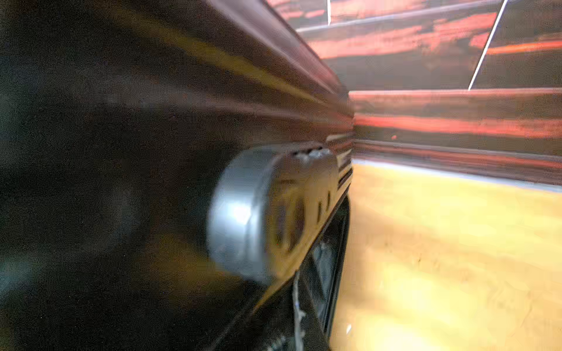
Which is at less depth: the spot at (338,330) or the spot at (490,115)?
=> The spot at (338,330).
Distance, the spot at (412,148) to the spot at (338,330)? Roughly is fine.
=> ~357mm.
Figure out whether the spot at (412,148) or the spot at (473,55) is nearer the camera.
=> The spot at (473,55).
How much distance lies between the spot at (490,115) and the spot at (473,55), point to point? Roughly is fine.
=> ~104mm.
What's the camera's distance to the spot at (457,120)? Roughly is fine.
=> ~357mm.
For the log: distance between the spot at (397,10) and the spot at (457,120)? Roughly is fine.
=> ~209mm.
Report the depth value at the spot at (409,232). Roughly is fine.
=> ~333mm.
